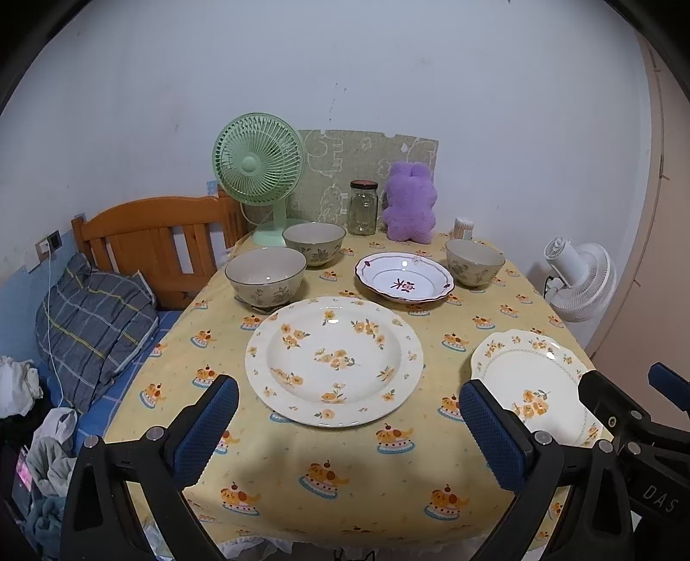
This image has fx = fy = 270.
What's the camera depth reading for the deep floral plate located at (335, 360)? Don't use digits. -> Thirty-two centimetres
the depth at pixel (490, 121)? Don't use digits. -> Fifty-six centimetres
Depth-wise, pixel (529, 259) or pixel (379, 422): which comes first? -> Pixel (379, 422)
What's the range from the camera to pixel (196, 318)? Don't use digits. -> Thirty-eight centimetres
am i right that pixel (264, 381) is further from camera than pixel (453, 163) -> No
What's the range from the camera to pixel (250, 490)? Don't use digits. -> Eighteen centimetres
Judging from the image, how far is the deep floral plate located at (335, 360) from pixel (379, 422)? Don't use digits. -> Ten centimetres
